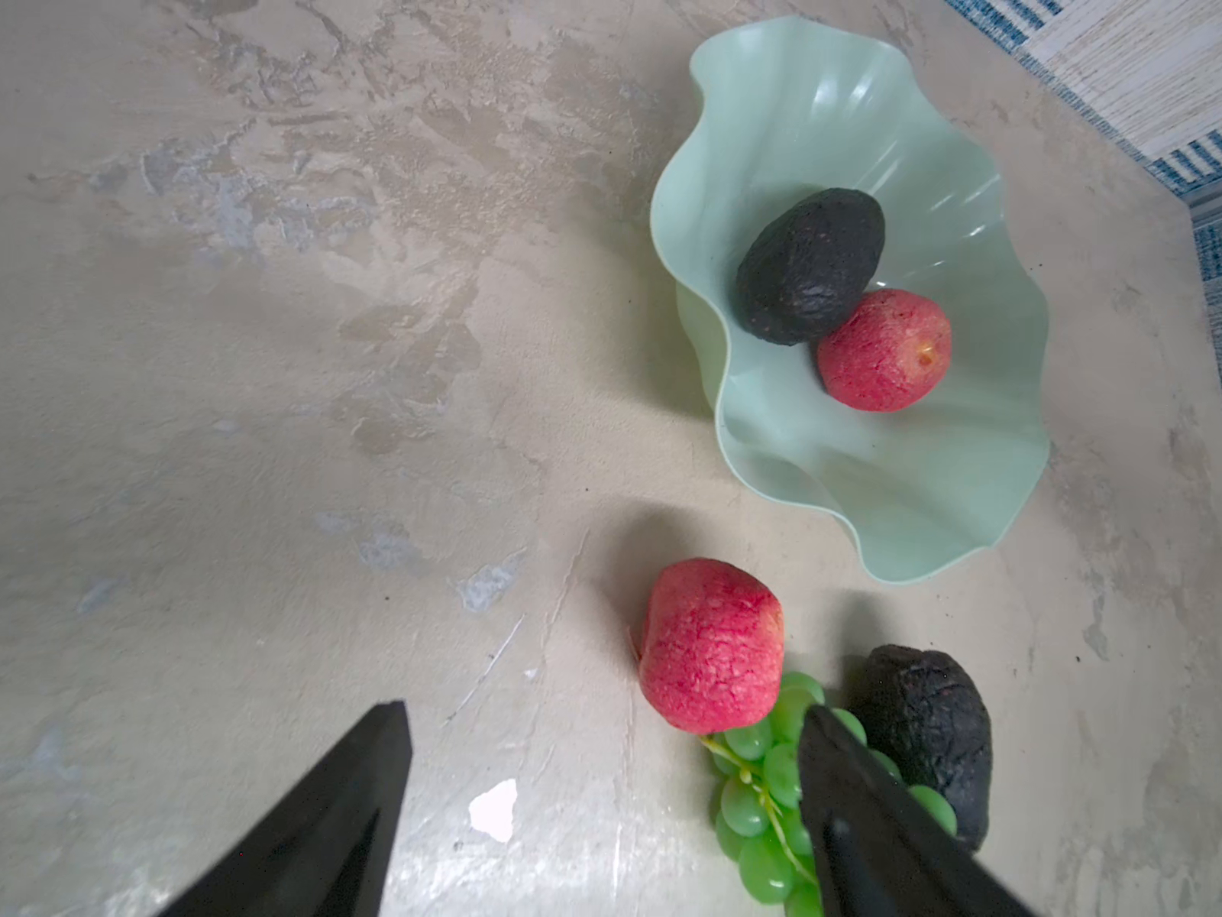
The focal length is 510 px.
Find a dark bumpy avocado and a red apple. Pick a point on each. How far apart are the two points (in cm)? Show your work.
Dark bumpy avocado: at (808, 265), depth ≈ 22.1 cm
Red apple: at (884, 358), depth ≈ 23.8 cm
Offset in the image plane ≈ 5.5 cm
Depth offset = 23.8 - 22.1 = 1.7 cm
Straight-line distance = √(offset in the image plane² + depth offset²) = √(5.5² + 1.7²) = 5.8 cm
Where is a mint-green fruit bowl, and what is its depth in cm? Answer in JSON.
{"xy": [819, 116], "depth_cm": 24.8}
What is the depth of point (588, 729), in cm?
19.3
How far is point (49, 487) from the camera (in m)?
0.141
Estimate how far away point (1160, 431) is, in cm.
45.7
